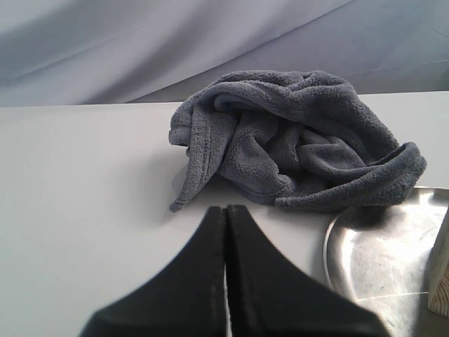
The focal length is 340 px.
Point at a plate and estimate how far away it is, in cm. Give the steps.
Location: (377, 247)
Opposite edges: (324, 262), (428, 262)
Apparent size = 428 - 324 = 104 px
Real size ≈ 9.7 cm
Depth = focal length * real size / apparent size = 340 * 9.7 / 104 = 31.7 cm
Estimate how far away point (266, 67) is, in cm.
111.1
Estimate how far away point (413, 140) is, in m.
0.525
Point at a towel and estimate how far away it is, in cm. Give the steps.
Location: (292, 137)
Opposite edges: (169, 140), (396, 140)
Apparent size = 396 - 169 = 227 px
Real size ≈ 28.9 cm
Depth = focal length * real size / apparent size = 340 * 28.9 / 227 = 43.3 cm
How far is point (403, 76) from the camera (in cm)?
114.5
